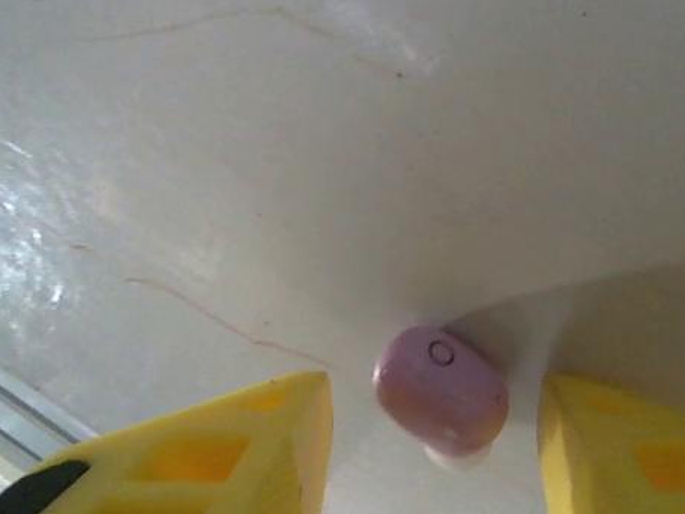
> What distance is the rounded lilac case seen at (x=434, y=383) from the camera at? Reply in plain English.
The rounded lilac case seen at (x=434, y=383) sits 89 millimetres from the camera.
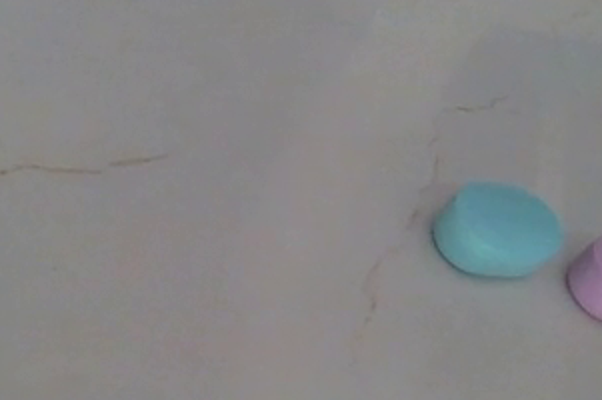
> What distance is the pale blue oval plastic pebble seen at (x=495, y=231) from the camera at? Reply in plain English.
The pale blue oval plastic pebble seen at (x=495, y=231) sits 346 millimetres from the camera.
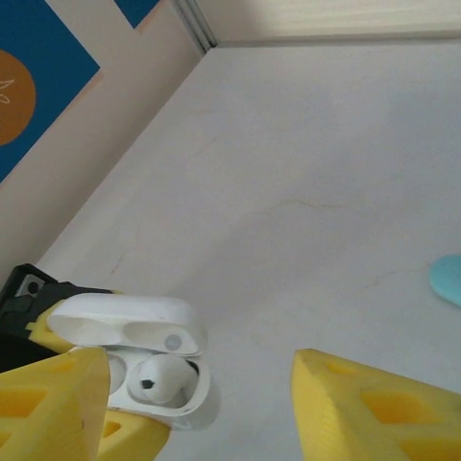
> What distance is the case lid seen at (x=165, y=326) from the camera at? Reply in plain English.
The case lid seen at (x=165, y=326) sits 118 millimetres from the camera.
